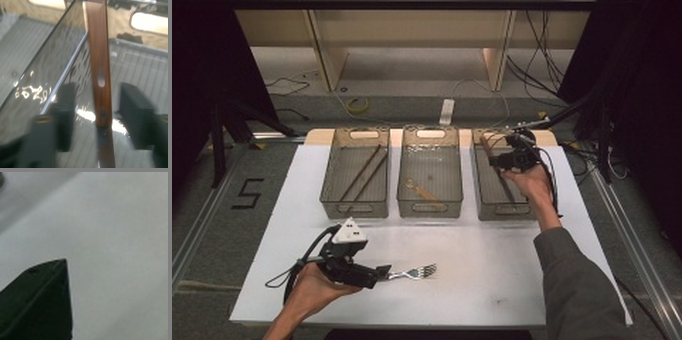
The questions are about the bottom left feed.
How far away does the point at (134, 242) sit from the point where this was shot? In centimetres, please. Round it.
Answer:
20 centimetres
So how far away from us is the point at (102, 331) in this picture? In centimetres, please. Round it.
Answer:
18 centimetres
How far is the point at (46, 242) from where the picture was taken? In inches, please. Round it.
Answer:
8 inches
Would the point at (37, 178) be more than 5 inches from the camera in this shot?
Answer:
Yes
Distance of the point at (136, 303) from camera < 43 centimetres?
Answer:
Yes
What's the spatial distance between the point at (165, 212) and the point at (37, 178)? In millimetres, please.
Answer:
83 millimetres
